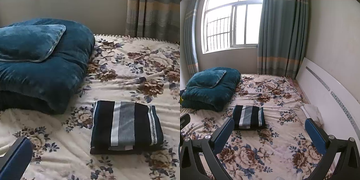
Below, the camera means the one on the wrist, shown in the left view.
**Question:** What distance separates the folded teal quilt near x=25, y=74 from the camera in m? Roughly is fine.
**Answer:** Looks like 0.79m.

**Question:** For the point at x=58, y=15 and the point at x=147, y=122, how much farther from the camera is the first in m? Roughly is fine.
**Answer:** Roughly 0.89m farther from the camera.

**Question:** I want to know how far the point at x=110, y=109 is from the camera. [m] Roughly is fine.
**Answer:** Maybe 0.77m.

